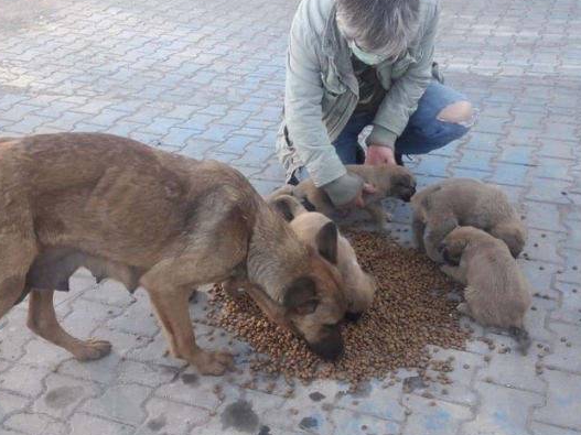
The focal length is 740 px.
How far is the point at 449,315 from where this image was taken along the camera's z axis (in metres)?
4.47

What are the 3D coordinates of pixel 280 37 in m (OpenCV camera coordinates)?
(-0.13, -2.31, 9.49)

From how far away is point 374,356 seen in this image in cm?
413

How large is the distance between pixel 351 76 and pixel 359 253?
1194 millimetres

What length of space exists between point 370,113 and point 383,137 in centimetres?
30

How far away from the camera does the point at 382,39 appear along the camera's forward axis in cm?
415

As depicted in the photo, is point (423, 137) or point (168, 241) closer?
point (168, 241)

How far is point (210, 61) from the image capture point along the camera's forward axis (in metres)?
8.65

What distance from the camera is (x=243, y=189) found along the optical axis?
12.8ft

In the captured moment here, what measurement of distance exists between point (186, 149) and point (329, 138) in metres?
1.73

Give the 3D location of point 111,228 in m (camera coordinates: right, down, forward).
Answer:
(-0.87, 0.05, 3.60)

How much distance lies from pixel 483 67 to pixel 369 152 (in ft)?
11.2

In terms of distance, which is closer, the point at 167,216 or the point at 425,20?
the point at 167,216

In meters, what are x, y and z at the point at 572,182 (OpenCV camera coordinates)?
(2.22, -0.28, 5.88)

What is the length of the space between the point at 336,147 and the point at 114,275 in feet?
8.26

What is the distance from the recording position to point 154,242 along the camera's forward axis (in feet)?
12.1

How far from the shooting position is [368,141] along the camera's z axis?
562cm

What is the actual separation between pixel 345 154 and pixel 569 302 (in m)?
2.10

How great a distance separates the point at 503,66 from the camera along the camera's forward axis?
27.5 feet

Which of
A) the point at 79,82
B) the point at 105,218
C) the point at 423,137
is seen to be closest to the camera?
the point at 105,218

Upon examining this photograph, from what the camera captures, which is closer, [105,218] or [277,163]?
[105,218]

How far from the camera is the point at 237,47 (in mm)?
9114

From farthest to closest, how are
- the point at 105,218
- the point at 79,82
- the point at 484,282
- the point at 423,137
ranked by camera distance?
the point at 79,82
the point at 423,137
the point at 484,282
the point at 105,218
